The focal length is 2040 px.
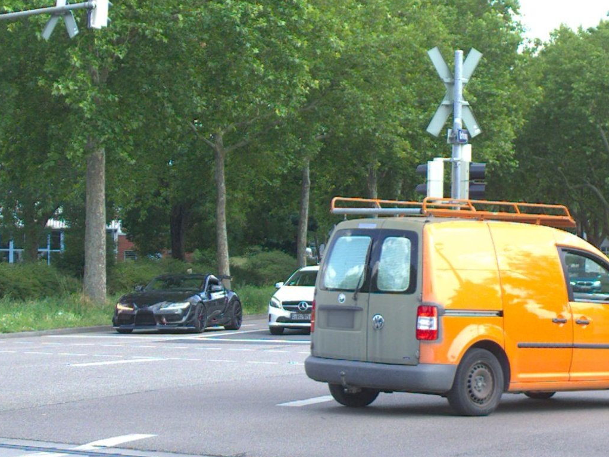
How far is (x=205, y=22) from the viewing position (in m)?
46.6

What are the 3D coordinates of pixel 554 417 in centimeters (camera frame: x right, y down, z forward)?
(226, 170, 1851)

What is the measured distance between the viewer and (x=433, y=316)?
1796 cm

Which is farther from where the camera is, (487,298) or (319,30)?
(319,30)

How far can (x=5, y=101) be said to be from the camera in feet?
159

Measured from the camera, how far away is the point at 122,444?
52.1 ft

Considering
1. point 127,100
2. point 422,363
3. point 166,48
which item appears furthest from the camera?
point 127,100

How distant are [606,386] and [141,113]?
107ft

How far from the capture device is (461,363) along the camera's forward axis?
1812cm

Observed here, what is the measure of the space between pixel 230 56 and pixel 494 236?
3523 centimetres

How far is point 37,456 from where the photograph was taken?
15.1 metres

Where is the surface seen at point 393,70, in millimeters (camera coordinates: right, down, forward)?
(2732, -4794, 62558)

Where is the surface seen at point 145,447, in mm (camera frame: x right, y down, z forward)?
(-1230, 1682, 15724)

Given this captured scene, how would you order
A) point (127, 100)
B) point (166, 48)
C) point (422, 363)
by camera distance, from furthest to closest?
point (127, 100), point (166, 48), point (422, 363)

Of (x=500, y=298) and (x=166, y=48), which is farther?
(x=166, y=48)

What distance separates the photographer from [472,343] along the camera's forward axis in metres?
18.2

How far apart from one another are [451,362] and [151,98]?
3444cm

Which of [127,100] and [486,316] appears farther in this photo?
[127,100]

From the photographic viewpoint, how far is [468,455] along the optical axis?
602 inches

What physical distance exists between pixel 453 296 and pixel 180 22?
29742 mm

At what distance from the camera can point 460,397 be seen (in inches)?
710

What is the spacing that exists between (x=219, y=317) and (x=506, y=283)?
82.4ft

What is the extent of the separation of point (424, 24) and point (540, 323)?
4735cm
